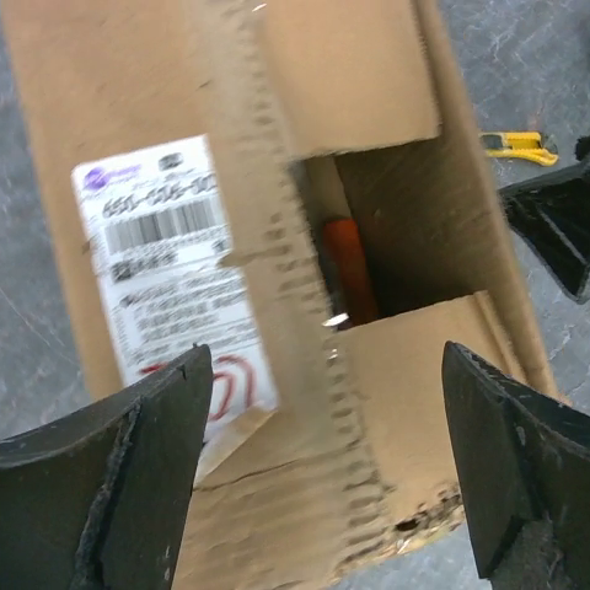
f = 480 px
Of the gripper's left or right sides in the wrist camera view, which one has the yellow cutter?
right
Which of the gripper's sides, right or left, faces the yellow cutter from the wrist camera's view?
right
